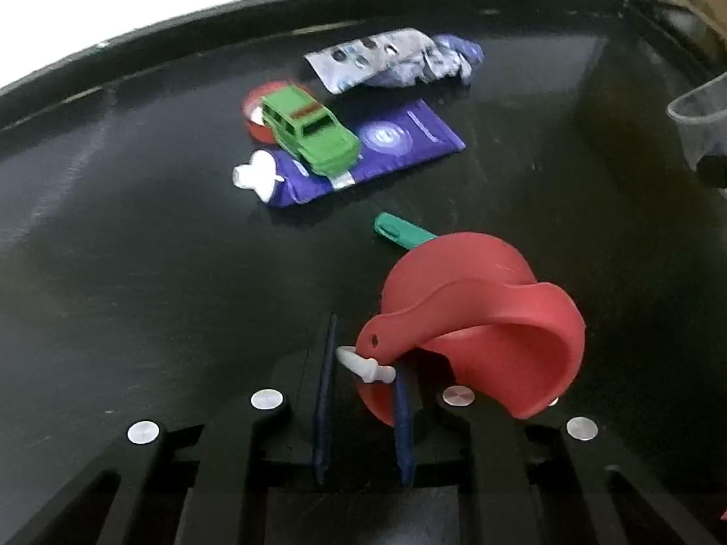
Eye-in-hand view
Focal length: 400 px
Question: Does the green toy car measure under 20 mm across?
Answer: No

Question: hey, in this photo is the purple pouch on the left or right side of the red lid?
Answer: Right

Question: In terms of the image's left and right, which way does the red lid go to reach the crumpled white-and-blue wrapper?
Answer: Right

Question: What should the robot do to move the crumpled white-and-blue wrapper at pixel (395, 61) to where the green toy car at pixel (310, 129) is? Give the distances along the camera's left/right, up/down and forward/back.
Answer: Left: 55 mm, then down: 59 mm, then back: 35 mm

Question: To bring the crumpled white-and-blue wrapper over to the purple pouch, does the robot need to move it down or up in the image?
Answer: Down

